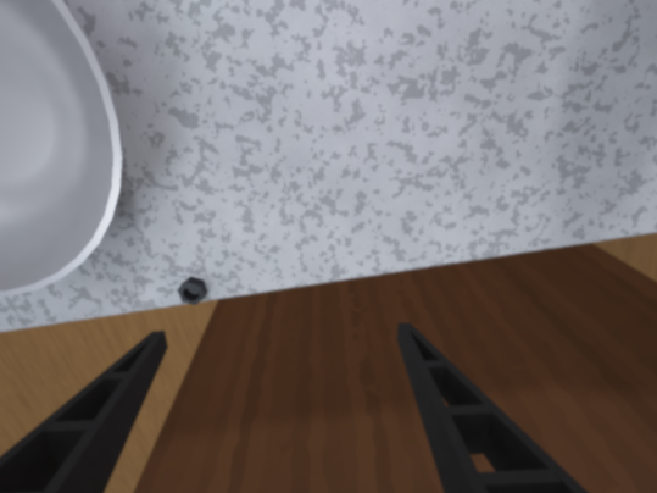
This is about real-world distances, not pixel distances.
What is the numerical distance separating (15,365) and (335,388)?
97.8 centimetres

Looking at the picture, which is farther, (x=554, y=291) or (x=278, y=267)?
(x=554, y=291)

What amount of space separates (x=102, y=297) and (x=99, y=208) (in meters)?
0.068

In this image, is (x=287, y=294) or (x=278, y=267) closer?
(x=278, y=267)

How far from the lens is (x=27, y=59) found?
0.154 m

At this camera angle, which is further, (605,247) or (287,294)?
(605,247)

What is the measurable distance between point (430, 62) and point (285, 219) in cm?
9.8

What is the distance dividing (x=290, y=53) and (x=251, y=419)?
45.6 centimetres

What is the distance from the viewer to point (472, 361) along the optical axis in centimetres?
51.9

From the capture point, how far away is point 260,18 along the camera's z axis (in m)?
0.154

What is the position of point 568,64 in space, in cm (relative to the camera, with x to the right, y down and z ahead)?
(10.5, -8.0, 16.6)

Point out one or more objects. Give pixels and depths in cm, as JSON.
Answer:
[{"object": "bowl", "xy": [12, 128], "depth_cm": 16.5}, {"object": "nut", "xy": [189, 295], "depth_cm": 20.5}]

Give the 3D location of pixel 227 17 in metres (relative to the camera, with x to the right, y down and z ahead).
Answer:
(-0.043, -0.095, 0.154)

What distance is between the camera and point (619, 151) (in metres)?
0.183

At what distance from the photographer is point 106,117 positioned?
0.150m

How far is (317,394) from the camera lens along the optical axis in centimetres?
50.7

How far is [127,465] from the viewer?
3.785ft

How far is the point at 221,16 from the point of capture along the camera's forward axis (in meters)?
0.153
